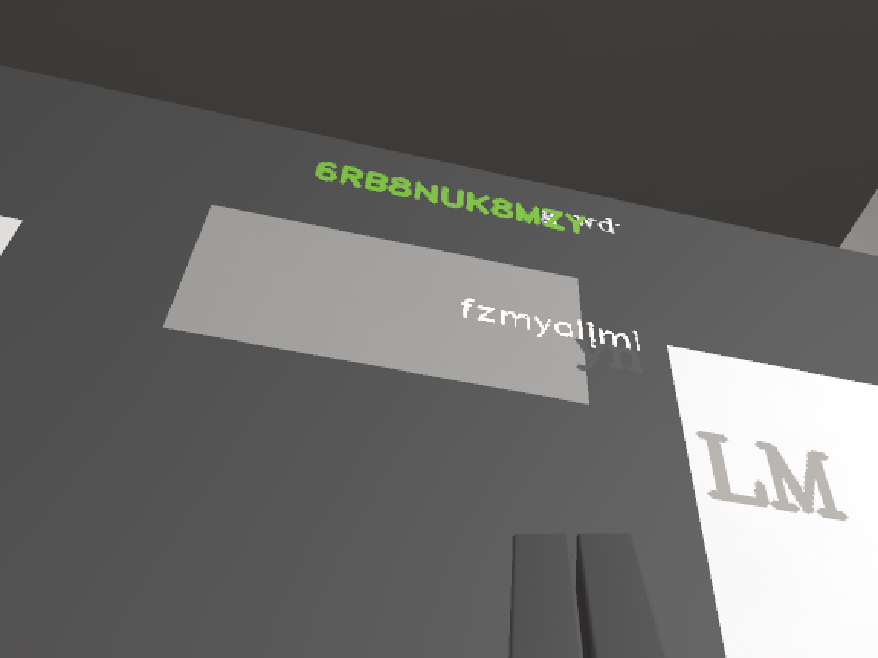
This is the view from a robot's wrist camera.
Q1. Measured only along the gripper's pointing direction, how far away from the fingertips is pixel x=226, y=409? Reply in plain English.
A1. Counting only the direction the gripper points, pixel x=226, y=409 is ahead of the jaw tips by 13.9 cm.

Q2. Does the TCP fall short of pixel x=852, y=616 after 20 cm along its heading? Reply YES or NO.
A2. NO

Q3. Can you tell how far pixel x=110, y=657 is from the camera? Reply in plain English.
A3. Relative to the camera, pixel x=110, y=657 sits at a depth of 21.9 cm.

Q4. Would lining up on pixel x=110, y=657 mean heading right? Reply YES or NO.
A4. NO

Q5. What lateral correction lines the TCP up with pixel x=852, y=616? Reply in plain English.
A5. The left/right gap between the gripper fingers and pixel x=852, y=616 measures 9.9 cm to the right.

